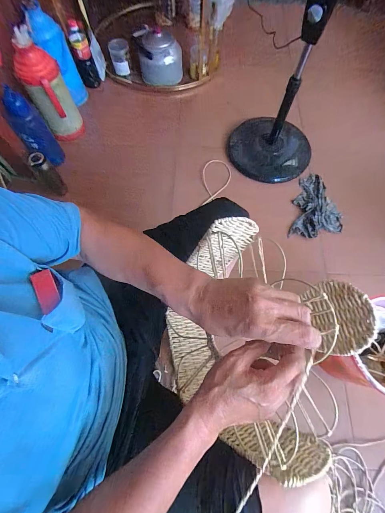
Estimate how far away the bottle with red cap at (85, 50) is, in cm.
117.0
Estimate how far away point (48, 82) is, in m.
0.95
